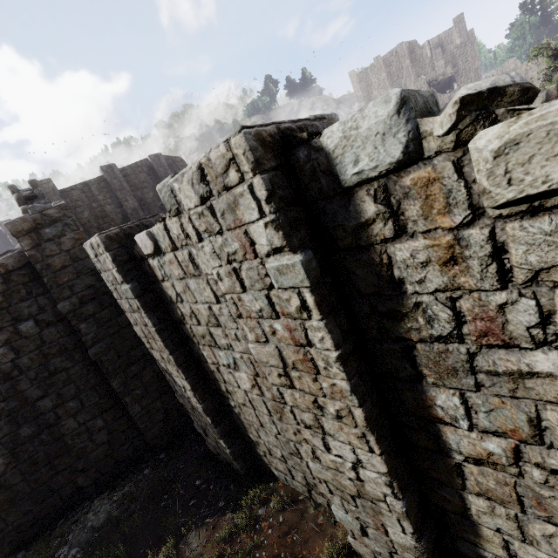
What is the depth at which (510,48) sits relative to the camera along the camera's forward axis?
2272 inches

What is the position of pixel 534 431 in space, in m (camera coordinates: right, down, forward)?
(1.98, 1.18, 2.16)

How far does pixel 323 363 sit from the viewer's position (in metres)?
2.72

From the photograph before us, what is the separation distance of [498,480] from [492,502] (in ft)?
1.26

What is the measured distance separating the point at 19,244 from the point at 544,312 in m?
9.53

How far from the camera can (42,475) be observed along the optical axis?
7.45 metres

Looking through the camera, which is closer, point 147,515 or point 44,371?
point 147,515

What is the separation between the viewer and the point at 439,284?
6.84 ft

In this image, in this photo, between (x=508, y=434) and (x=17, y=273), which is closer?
(x=508, y=434)

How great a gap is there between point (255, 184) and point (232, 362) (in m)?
3.61

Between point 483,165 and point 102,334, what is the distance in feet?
29.4

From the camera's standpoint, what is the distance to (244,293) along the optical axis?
2.99 m

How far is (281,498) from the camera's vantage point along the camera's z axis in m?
5.93

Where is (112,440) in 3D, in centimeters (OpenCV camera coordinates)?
(-494, 481, 830)

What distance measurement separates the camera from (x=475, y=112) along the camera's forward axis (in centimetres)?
153

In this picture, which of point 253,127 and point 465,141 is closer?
point 465,141

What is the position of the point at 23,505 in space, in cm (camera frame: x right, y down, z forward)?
(-660, 583, 719)

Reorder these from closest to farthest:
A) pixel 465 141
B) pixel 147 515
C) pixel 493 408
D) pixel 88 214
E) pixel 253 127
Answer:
pixel 465 141 → pixel 253 127 → pixel 493 408 → pixel 147 515 → pixel 88 214

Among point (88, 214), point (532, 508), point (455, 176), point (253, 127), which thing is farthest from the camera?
point (88, 214)

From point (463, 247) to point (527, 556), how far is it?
3.39m

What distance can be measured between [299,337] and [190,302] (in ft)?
9.04

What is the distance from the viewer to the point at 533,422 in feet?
7.02

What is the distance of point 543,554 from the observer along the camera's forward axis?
8.76 ft
